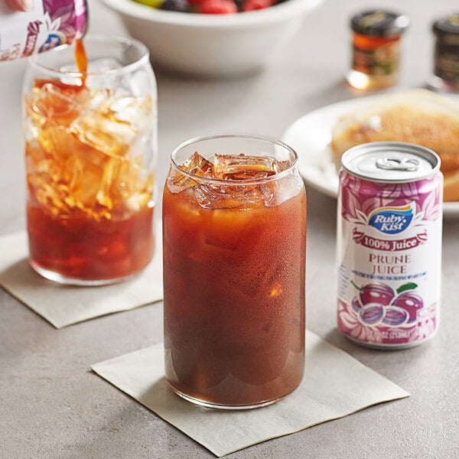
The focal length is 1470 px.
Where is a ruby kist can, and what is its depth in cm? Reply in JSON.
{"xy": [389, 244], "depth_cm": 78.7}
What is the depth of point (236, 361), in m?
0.755
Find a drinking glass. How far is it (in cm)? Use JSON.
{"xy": [233, 271], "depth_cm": 73.6}
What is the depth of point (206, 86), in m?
1.197
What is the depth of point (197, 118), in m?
1.126
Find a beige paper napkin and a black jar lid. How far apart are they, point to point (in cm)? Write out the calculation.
Beige paper napkin: pixel (266, 423), depth ≈ 75.7 cm
Black jar lid: pixel (379, 23), depth ≈ 115.9 cm
Gap across the image ≈ 28.1 cm
Depth gap = 115.9 − 75.7 = 40.2 cm
Total distance = √(gap across the image² + depth gap²) = √(28.1² + 40.2²) = 49.0 cm
